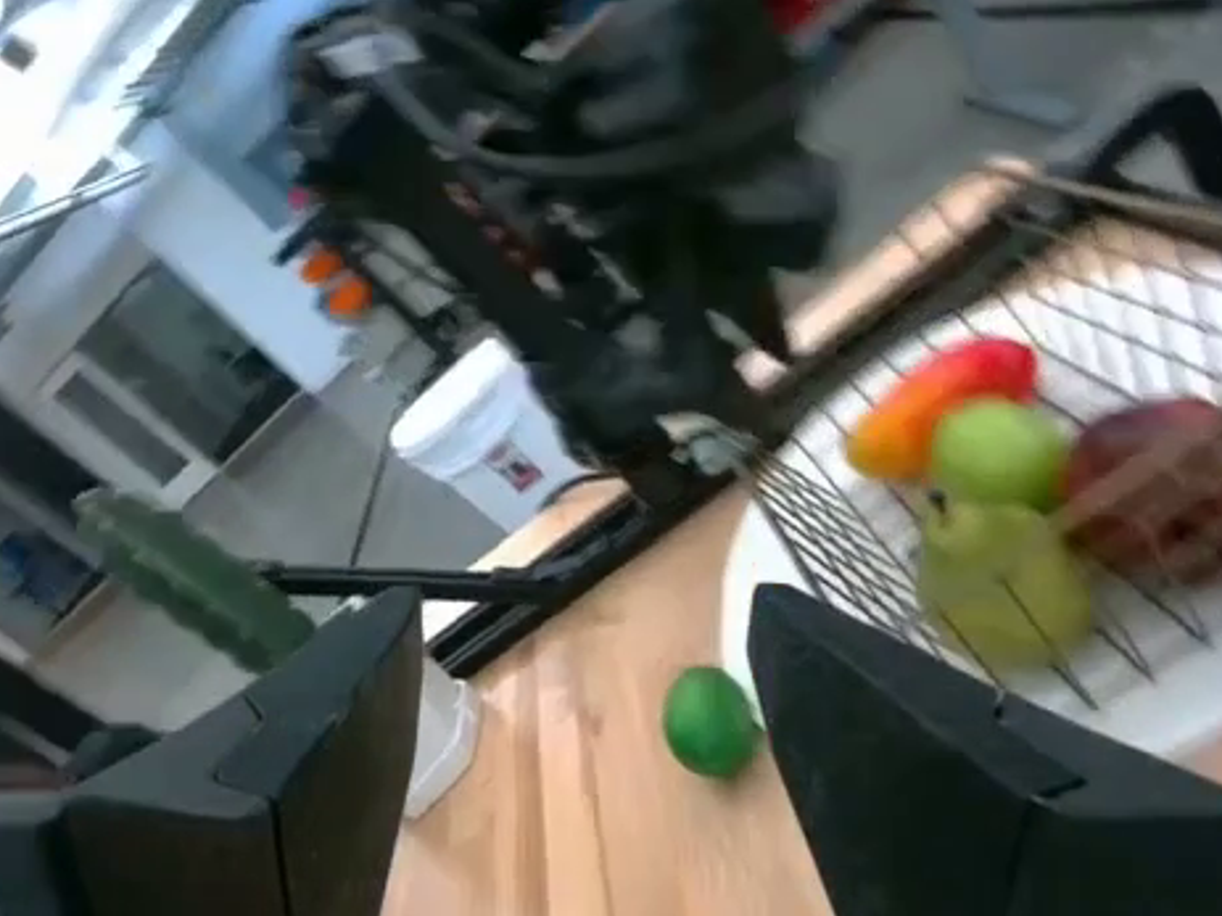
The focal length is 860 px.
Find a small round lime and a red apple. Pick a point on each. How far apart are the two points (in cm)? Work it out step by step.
Small round lime: pixel (706, 708), depth ≈ 48.4 cm
Red apple: pixel (1170, 492), depth ≈ 35.2 cm
Gap across the image ≈ 20.6 cm
Depth gap = 48.4 − 35.2 = 13.2 cm
Total distance = √(gap across the image² + depth gap²) = √(20.6² + 13.2²) = 24.5 cm
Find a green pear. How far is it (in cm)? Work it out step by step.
Pixel: (1001, 576)
Edge pixels: (997, 669), (1015, 504)
Span in pixels = √((1015 − 997)² + (669 − 504)²) = 166 px
True span ≈ 7.7 cm
Depth = focal length × true span / span in pixels = 860 × 7.7 / 166 = 39.9 cm
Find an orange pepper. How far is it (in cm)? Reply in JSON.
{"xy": [988, 365], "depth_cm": 49.0}
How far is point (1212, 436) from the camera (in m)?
0.342
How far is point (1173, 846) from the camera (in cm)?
4.7
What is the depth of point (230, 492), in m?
5.898
